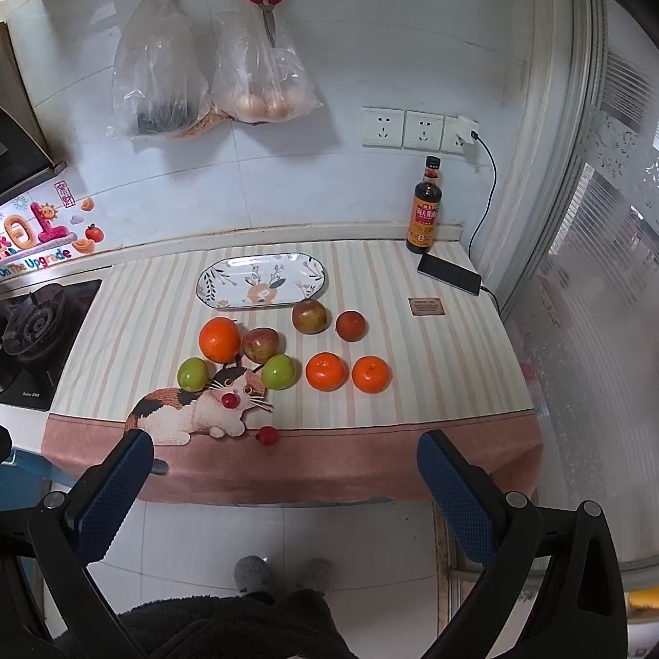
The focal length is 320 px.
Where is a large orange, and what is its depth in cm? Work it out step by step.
Position in the image: (220, 340)
Endpoints: (219, 317), (219, 363)
Span in pixels = 363 - 317 = 46 px
Physical span ≈ 8.2 cm
Depth = focal length · physical span / span in pixels = 320 · 8.2 / 46 = 57.0 cm
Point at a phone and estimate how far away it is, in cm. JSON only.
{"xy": [434, 266], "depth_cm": 67.7}
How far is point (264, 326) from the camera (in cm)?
62.7
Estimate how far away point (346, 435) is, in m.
0.48
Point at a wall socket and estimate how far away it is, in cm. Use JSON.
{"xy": [382, 125], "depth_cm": 51.5}
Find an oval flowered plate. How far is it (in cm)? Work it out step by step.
Position in the image: (240, 282)
Endpoints: (196, 286), (324, 275)
Span in pixels = √((324 - 196)² + (286 - 275)²) = 128 px
Physical span ≈ 28.1 cm
Depth = focal length · physical span / span in pixels = 320 · 28.1 / 128 = 70.2 cm
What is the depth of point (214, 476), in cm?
46.5
